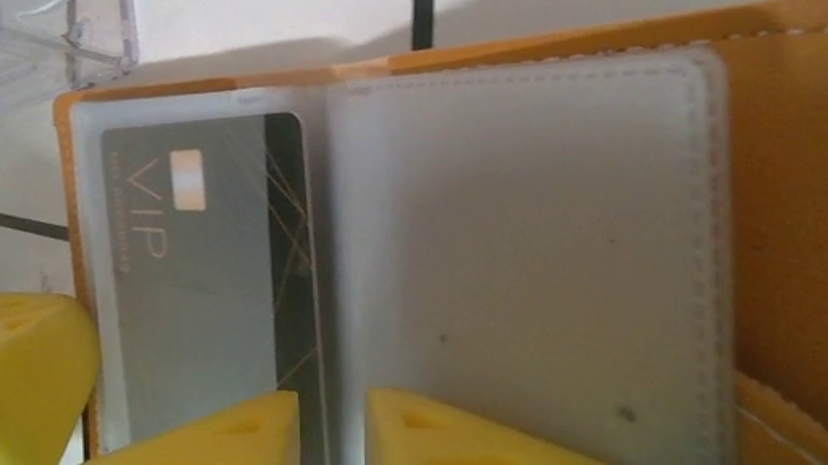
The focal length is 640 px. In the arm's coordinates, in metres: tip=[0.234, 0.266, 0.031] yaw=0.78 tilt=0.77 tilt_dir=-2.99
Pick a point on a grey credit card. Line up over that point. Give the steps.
Grey credit card: pixel (206, 195)
Going straight down, the gripper lands at: (355, 410)
Gap right in the image ≈ -0.026 m
Gap up in the image ≈ 0.034 m
Image right, in the arm's axes = (cos(yaw), sin(yaw)) = (cos(0.78), sin(0.78)) = (0.711, 0.703)
Image up, in the arm's axes = (-sin(yaw), cos(yaw)) = (-0.703, 0.711)
Move = gap right * image right + gap up * image up = -0.026 * (0.711, 0.703) + 0.034 * (-0.703, 0.711) = (-0.042, 0.006) m
Goal = tip + move = (0.234, 0.266) + (-0.042, 0.006) = (0.192, 0.272) m
Length of the move = sqrt((-0.042)^2 + 0.006^2) = 0.042 m
Lined up before the move (within 0.02 m)? 0.042 >= 0.02, so no
